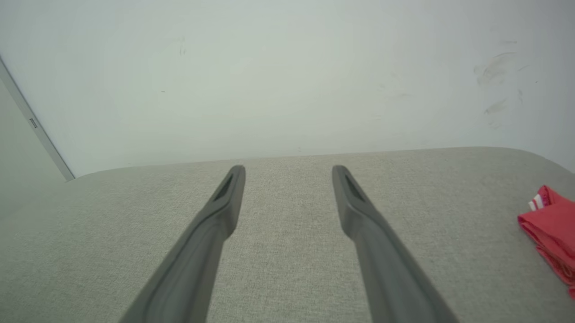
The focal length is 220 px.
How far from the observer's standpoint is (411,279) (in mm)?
60

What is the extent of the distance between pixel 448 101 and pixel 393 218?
1.365 ft

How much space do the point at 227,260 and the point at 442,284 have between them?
0.687 feet

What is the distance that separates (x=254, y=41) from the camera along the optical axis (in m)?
0.527

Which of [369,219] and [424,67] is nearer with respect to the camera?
[369,219]

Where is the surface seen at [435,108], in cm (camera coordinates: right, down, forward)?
(36.2, -12.4, 52.5)

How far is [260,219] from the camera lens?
293 mm

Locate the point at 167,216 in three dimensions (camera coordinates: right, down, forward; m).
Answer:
(-0.179, 0.086, 0.329)

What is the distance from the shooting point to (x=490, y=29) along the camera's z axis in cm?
43.6

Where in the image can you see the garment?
(550,229)

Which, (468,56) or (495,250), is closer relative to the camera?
(495,250)

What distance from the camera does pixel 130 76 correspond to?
62.8cm

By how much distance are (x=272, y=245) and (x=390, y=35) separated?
49.7 centimetres

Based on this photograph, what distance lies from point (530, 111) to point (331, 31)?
50.8cm

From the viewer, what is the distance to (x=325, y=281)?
8.04 inches

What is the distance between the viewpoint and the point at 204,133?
668 millimetres

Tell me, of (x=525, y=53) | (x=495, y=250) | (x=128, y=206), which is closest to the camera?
(x=495, y=250)

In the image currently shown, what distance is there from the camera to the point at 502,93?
0.485 meters
